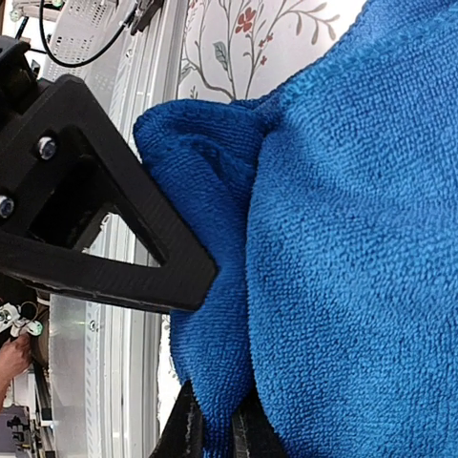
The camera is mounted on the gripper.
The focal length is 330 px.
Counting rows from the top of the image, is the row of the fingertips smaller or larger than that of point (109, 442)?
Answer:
smaller
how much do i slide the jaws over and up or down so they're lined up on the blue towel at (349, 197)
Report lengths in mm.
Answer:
right by 28 millimetres and up by 64 millimetres
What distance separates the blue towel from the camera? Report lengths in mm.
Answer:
around 67 millimetres
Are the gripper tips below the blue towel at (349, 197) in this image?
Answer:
yes
